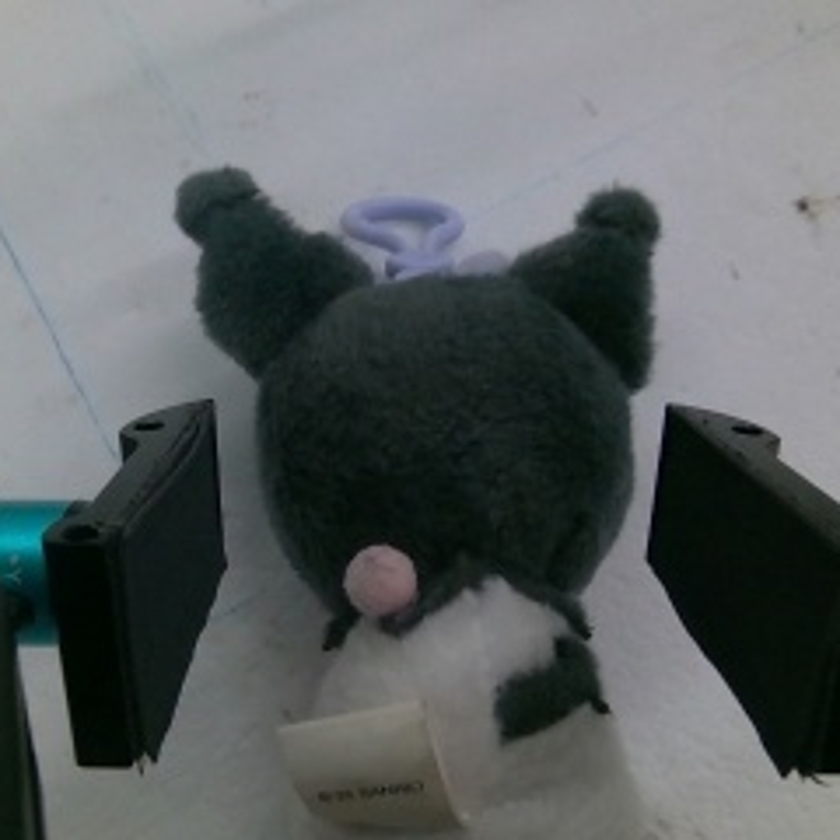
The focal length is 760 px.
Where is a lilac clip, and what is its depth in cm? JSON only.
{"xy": [442, 218], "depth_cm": 18.1}
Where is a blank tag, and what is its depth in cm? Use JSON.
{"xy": [362, 757], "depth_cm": 8.5}
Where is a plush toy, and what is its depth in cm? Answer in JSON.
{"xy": [442, 425], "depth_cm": 10.7}
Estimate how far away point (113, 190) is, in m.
0.19
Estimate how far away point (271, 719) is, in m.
0.14
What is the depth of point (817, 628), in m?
0.07
